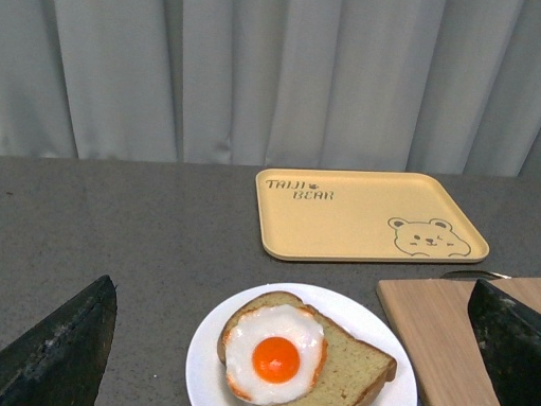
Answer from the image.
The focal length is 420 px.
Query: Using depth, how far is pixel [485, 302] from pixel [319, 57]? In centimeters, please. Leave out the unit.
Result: 60
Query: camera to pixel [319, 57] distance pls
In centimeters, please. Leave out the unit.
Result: 65
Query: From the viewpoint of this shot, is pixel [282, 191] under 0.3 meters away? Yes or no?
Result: No.
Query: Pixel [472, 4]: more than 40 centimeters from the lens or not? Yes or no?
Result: Yes.
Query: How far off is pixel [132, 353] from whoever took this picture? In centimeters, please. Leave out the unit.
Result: 40
